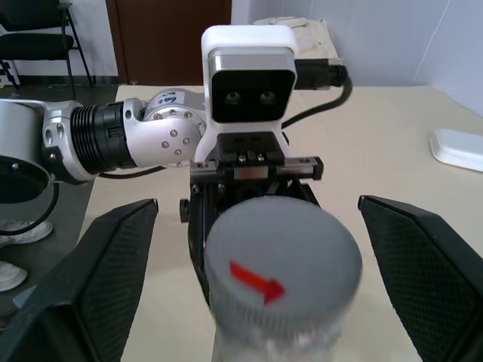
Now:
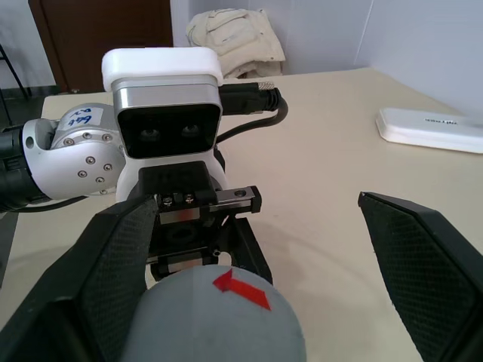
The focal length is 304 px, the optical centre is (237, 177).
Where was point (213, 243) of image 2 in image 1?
moved
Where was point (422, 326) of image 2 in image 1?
on the gripper
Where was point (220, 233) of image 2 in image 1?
moved
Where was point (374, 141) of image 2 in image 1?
[425, 159]
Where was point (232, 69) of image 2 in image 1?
hidden
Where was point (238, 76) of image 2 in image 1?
hidden
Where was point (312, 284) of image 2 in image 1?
hidden
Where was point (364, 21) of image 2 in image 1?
[429, 39]
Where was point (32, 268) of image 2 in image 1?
hidden
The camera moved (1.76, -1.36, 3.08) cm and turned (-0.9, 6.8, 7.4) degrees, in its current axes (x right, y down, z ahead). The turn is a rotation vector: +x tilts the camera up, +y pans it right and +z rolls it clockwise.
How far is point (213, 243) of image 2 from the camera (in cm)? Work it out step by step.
Same point in image 1: it moved, so can't triangulate
Depth ≈ 16.5 cm
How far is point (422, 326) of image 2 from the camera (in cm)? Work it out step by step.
Same point in image 1: it moves with the camera, so can't triangulate
Depth ≈ 7.0 cm
